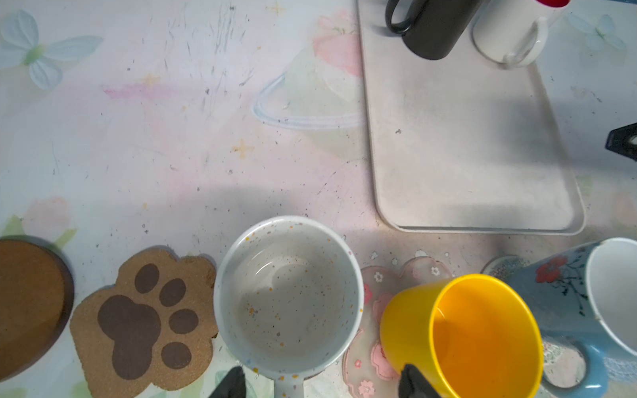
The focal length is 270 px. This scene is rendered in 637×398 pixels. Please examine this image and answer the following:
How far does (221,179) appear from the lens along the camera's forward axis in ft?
0.96

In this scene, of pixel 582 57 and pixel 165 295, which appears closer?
pixel 165 295

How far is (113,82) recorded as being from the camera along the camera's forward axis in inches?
12.64

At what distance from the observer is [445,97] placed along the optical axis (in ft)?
1.24

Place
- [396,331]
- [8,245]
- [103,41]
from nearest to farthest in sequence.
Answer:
[396,331] < [8,245] < [103,41]

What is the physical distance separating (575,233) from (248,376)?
398mm

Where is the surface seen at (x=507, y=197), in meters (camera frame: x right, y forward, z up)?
(0.237, 0.333, 0.001)

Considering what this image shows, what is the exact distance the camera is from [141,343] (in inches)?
8.73

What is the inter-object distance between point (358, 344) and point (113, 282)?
235 millimetres

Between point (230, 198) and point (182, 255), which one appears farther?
point (230, 198)

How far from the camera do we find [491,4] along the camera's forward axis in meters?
0.39

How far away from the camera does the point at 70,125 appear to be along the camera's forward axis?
11.58 inches

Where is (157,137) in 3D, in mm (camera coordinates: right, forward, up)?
(-177, 302, 62)

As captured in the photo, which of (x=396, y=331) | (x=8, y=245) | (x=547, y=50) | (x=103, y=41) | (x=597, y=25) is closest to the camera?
(x=396, y=331)

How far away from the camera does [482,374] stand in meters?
0.20

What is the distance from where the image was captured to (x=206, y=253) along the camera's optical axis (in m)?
0.26

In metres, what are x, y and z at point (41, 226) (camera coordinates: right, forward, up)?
(-0.260, 0.253, -0.024)

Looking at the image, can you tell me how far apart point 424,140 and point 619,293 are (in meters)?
0.23

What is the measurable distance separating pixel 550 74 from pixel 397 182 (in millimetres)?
338

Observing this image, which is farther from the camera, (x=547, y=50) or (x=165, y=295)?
(x=547, y=50)

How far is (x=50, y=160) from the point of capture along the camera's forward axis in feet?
0.91

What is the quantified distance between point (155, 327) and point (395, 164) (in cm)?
29.3

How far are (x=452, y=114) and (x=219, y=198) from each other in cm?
31.7
